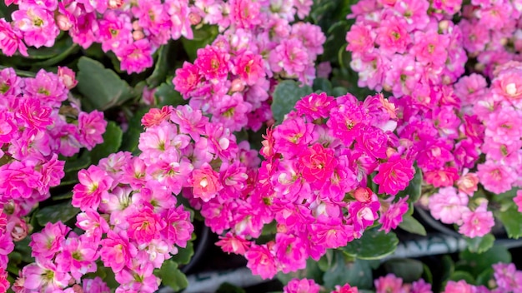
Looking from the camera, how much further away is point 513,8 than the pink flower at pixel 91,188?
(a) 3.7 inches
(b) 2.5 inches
(a)
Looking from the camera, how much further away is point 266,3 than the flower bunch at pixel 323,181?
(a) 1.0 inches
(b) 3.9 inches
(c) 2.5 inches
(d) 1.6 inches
(b)
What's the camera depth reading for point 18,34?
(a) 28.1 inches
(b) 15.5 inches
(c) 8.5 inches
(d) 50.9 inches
(b)
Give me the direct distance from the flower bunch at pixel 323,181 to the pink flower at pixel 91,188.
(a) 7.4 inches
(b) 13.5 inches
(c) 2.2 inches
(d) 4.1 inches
(d)
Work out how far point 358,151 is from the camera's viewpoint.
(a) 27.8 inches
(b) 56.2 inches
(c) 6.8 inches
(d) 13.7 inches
(d)
